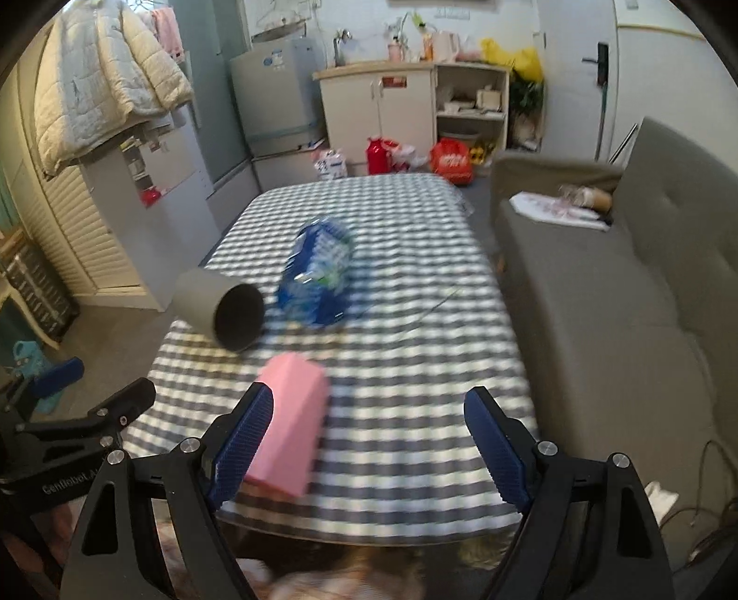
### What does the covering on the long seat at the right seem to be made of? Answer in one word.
Fabric

### In terms of distance from the camera, by what margin does the spot at pixel <495, 162> exceed the grey sofa near <603, 295>? Give it in centimeters. Say it as you would aloud.
Thirty-three centimetres

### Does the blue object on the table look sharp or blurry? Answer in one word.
Blurry

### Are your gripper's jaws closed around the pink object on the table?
No, they're open.

